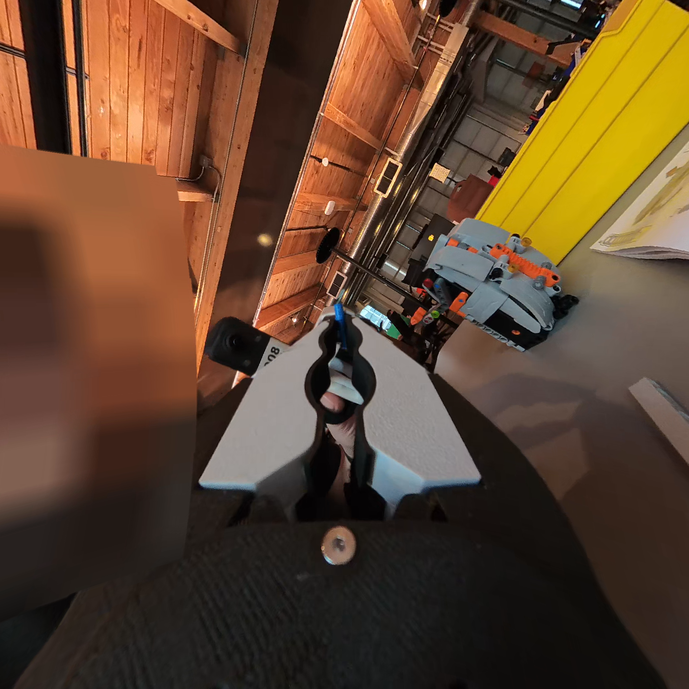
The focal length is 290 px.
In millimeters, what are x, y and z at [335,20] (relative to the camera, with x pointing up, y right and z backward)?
(2651, -75, -2367)

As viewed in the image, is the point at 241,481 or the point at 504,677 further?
the point at 241,481

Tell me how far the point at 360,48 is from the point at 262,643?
5.886 meters

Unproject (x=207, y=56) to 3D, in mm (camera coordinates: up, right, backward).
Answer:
(2463, -1174, -2473)

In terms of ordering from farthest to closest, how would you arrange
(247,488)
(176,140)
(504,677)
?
(176,140), (247,488), (504,677)

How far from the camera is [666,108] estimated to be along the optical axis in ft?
0.799

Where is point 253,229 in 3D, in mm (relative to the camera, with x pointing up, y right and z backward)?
(1288, -1015, -3237)

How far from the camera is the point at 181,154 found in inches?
108.61

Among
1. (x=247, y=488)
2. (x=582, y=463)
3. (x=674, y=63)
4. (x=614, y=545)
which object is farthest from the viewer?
(x=674, y=63)

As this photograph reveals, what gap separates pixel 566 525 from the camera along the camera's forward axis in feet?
0.186

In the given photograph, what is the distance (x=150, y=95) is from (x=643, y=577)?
3404 mm

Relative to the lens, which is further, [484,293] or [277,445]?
[484,293]

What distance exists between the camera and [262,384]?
9.2cm

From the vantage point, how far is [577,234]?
0.303m

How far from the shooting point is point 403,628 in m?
0.041

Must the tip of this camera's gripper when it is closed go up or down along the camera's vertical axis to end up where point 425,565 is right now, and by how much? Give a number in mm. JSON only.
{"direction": "down", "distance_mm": 50}

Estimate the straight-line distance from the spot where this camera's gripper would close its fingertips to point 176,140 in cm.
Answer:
346.9

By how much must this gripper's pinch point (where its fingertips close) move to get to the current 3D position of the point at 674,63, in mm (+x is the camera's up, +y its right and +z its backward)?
(211, 265, -77)

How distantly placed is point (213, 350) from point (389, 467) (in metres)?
0.234

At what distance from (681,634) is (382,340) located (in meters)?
0.116

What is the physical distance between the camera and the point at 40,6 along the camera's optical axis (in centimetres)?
135.8

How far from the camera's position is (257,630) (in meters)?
0.041

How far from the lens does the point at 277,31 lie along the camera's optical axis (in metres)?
2.387

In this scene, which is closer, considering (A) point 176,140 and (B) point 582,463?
(B) point 582,463

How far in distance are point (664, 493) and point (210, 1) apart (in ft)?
12.083

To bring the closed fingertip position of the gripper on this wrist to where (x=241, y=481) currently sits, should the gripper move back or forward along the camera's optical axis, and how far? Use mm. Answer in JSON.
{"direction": "back", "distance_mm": 89}

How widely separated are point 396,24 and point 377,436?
577.6 cm
